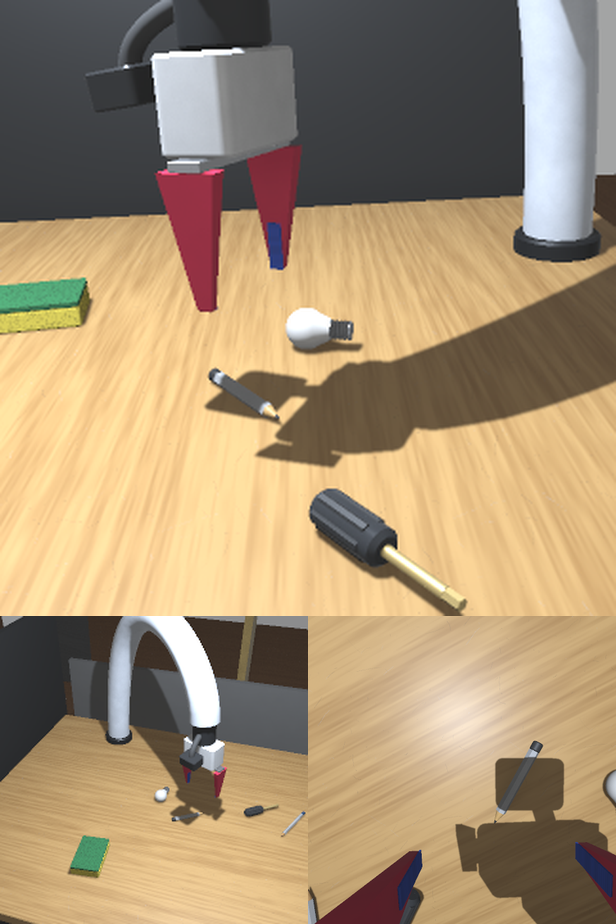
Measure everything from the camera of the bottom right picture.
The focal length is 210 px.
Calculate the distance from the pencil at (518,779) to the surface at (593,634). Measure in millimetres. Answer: Going straight from the pencil at (518,779) to the surface at (593,634) covers 149 mm.
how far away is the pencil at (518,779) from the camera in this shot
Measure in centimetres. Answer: The pencil at (518,779) is at a depth of 19.6 cm.
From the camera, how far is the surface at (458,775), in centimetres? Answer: From the viewpoint of this photo, the surface at (458,775) is 21.3 cm away.
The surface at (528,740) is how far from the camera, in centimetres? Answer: The surface at (528,740) lies at roughly 20.0 cm from the camera.
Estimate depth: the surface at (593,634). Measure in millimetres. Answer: From the viewpoint of this photo, the surface at (593,634) is 182 mm away.
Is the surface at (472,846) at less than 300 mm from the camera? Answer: Yes
